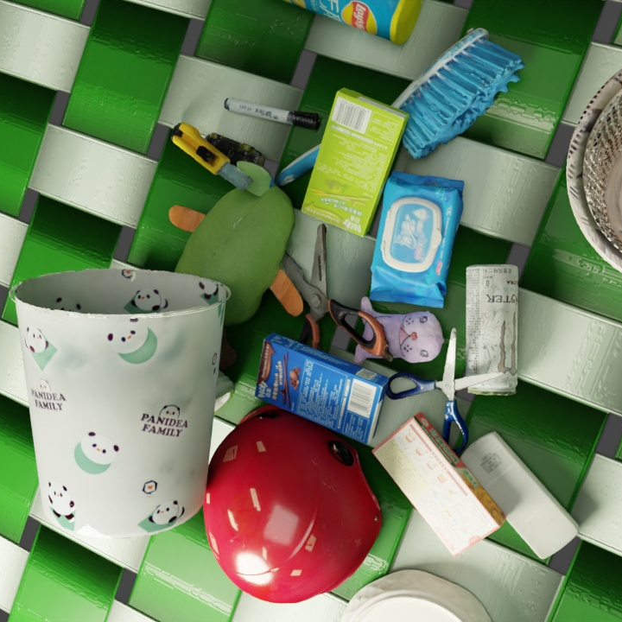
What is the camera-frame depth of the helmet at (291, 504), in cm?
94.0
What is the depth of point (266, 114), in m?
0.999
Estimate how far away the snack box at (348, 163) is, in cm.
93.3
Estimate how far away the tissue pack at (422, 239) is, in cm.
93.1
